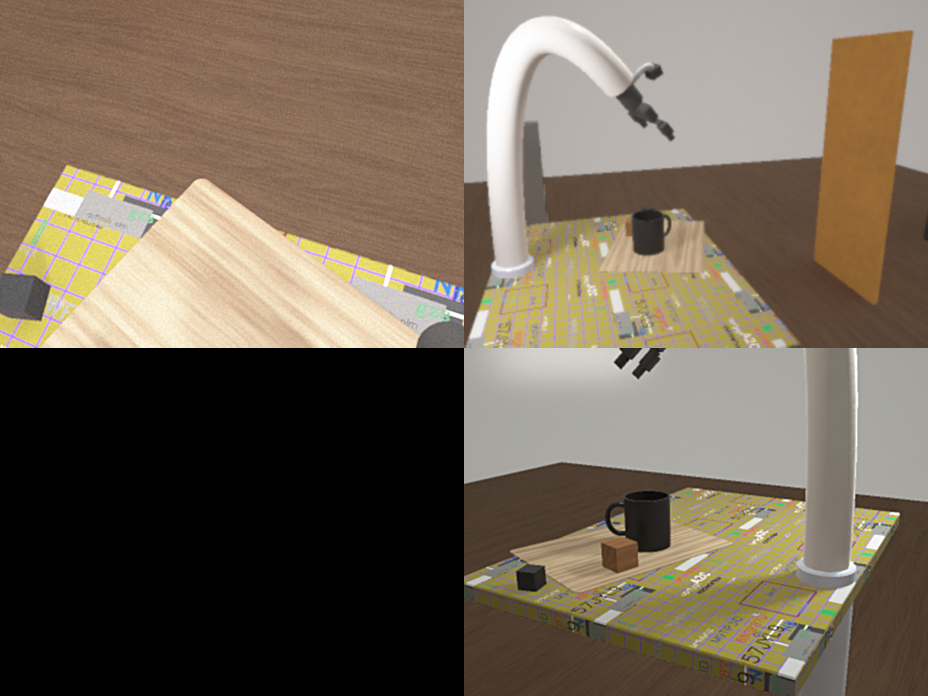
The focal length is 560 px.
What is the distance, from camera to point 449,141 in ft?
4.95

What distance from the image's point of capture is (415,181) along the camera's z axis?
1.47 meters

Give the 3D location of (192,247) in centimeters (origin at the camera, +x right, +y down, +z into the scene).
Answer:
(-3.4, 6.2, 47.8)

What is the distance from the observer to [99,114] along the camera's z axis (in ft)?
5.71

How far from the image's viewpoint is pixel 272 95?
5.477 feet

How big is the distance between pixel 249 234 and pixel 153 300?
9.7 cm

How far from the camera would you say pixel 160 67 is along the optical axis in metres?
1.79

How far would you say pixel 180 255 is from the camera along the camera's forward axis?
476mm

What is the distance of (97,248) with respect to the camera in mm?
493

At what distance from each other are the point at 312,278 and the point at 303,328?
1.58 inches

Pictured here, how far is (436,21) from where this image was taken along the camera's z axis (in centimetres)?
170.1

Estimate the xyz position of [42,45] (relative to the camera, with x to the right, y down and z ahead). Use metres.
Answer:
(-0.659, -0.444, 1.922)

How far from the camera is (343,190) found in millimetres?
1491

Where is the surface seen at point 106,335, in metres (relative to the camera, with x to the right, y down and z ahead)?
(-0.101, 0.131, 0.453)
